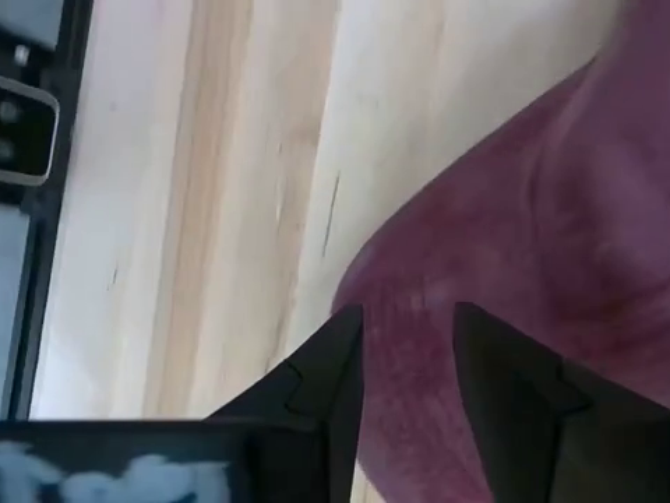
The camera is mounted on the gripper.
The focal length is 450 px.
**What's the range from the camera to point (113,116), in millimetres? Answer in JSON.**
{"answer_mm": 240}

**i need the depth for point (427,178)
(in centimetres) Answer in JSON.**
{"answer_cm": 18.1}

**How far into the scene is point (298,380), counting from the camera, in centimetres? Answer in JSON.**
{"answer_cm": 6.8}

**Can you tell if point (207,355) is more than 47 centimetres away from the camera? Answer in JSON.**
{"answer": false}

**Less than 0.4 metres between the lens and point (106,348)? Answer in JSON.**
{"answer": true}

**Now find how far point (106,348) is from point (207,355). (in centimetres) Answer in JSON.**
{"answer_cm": 5.9}

